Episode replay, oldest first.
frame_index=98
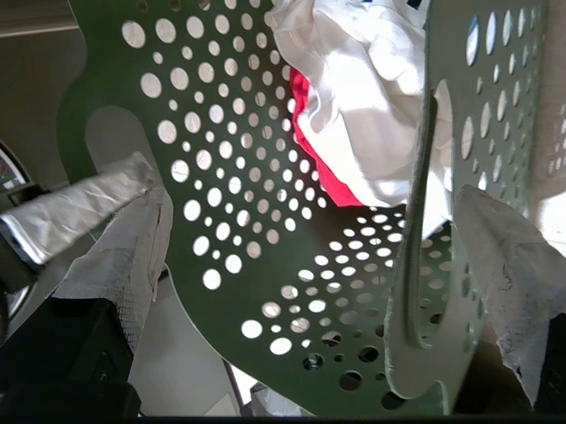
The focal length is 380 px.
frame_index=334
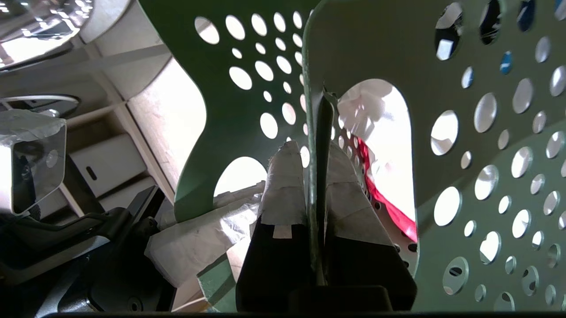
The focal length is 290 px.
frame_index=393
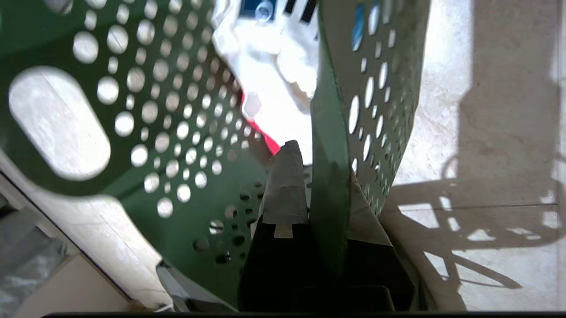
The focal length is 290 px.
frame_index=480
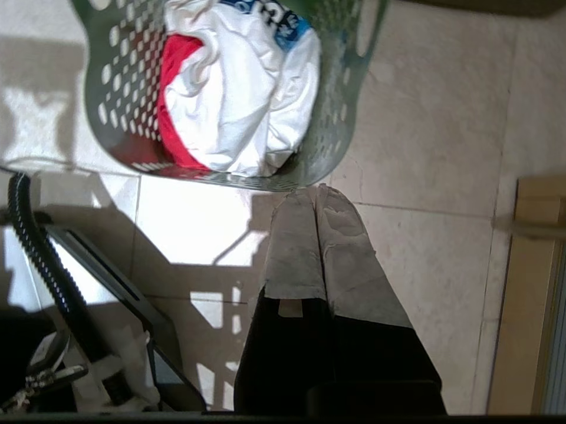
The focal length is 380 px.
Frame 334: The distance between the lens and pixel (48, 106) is 84.3 centimetres.
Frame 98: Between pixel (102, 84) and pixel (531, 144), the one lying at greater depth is pixel (531, 144).
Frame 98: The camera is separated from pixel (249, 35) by 33.8 centimetres.
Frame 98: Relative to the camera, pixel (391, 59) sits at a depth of 30.4 centimetres.
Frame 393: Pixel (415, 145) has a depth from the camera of 49.4 centimetres.
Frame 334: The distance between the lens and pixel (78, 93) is 86.0 centimetres.
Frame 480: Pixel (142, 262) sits 67.4 centimetres from the camera.
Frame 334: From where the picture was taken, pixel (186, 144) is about 129.2 centimetres away.
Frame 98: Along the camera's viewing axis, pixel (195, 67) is 29.9 centimetres out.
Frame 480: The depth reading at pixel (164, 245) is 68.1 centimetres.
